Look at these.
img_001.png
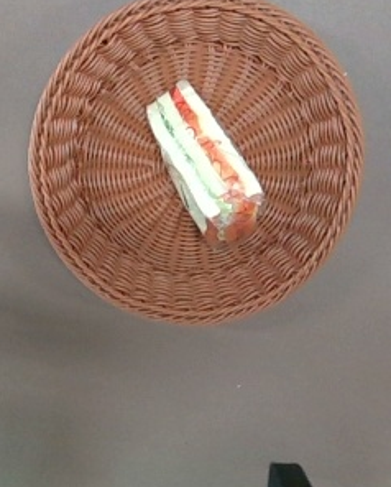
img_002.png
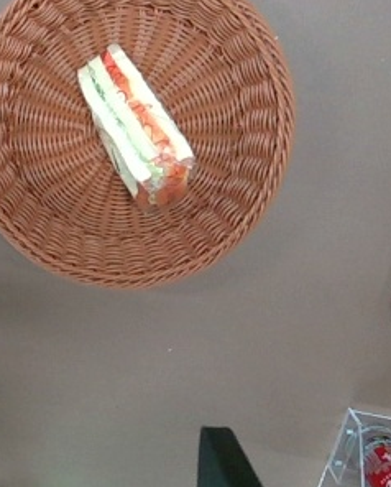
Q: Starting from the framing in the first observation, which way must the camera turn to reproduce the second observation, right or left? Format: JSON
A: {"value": "right"}
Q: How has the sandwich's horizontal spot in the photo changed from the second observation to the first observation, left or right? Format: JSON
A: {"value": "right"}
